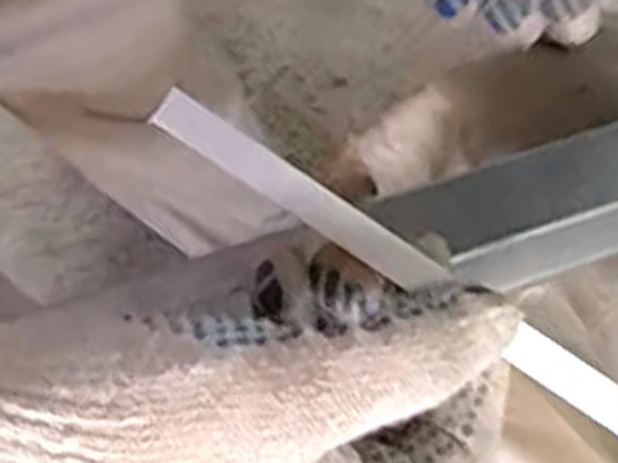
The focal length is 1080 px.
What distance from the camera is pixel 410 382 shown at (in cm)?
25.8

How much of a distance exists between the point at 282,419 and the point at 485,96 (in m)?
0.234

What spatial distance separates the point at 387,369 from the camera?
255 millimetres

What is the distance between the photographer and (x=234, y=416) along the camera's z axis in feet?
0.805

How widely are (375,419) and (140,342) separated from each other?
0.058 m

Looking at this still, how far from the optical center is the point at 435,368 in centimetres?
26.1

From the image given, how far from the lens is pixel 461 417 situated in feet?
0.969

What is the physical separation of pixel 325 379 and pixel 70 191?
3.980 feet

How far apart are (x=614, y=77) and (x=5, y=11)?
35.8cm

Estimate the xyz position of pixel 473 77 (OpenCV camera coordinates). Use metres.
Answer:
(0.069, -0.065, 0.447)

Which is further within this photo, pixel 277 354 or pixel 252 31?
pixel 252 31

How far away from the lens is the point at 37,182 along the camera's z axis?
4.661 feet

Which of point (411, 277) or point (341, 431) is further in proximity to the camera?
point (411, 277)

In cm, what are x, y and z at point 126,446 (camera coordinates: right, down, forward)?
(-4.0, 4.8, 24.6)

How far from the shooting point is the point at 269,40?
143.3cm

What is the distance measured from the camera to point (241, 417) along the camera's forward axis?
245 millimetres

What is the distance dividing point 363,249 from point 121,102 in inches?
19.42

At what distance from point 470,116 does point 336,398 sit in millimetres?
227

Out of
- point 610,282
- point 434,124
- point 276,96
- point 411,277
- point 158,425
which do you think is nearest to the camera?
point 158,425

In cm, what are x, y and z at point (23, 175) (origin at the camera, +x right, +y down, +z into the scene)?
(-36.5, -7.2, 141.8)

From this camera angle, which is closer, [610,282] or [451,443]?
[451,443]

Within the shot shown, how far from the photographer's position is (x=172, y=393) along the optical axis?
0.806 feet

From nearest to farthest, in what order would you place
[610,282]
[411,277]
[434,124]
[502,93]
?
[411,277], [610,282], [502,93], [434,124]
